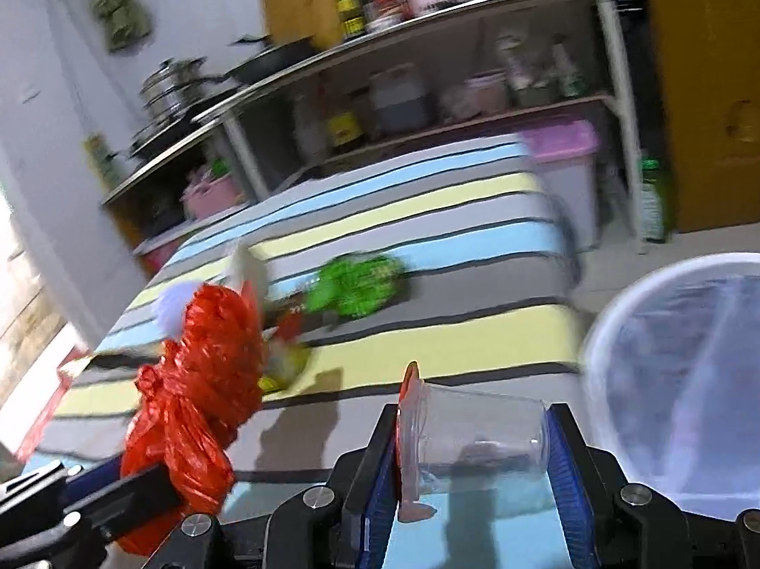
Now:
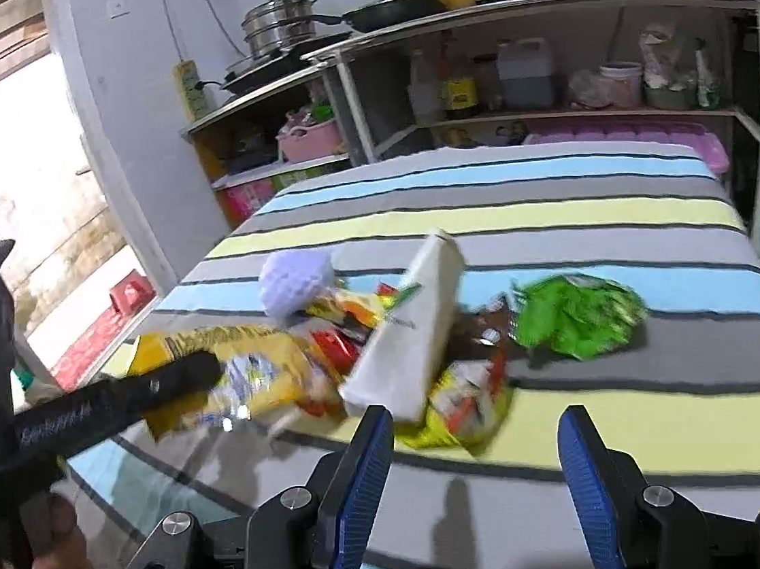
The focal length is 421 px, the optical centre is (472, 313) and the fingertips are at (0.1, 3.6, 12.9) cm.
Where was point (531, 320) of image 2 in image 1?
[313, 294]
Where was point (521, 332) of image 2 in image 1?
[307, 304]
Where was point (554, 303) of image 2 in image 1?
[333, 278]
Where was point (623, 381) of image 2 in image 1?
[390, 325]
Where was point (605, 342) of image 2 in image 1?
[377, 299]
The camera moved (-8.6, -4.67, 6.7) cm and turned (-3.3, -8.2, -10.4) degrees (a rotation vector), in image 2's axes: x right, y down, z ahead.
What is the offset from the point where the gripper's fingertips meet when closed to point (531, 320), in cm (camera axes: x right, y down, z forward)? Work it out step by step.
Same point in image 1: (313, 294)
Lens distortion: small
Without the rotation = (313, 294) rotated by (3.3, 8.2, 10.4) degrees = (386, 249)
Shift in x = 386 - 531 = -145 px
Pixels from centre = 386 - 472 = -86 px
Depth = (focal length · move right - pixels from centre · move ahead) / shift = (421 · (-8.6) - (-86) · 6.7) / (-145) = (-3620.6 - (-576.2)) / (-145) = -3044.4 / (-145) = 21.0 cm
Right of the camera = (x - centre x) · depth / focal length = (531 - 472) · 21.0 / 421 = 2.9 cm
Down from the camera = (y - centre y) · depth / focal length = (320 - 313) · 21.0 / 421 = 0.3 cm
Offset = (right, down, depth) - fingertips = (2.9, 0.3, 21.0) - (0.1, 3.6, 12.9) = (2.8, -3.3, 8.1) cm
Between the fingers? no
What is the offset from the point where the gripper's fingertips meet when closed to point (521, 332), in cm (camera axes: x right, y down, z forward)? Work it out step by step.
Same point in image 1: (307, 304)
Lens distortion: too large to triangulate
Estimated depth ≈ 20.3 cm
Right of the camera = (x - centre x) · depth / focal length = (521 - 472) · 20.3 / 421 = 2.4 cm
Down from the camera = (y - centre y) · depth / focal length = (332 - 313) · 20.3 / 421 = 0.9 cm
Offset = (right, down, depth) - fingertips = (2.4, 0.9, 20.3) - (0.1, 3.6, 12.9) = (2.3, -2.7, 7.4) cm
Between the fingers? no
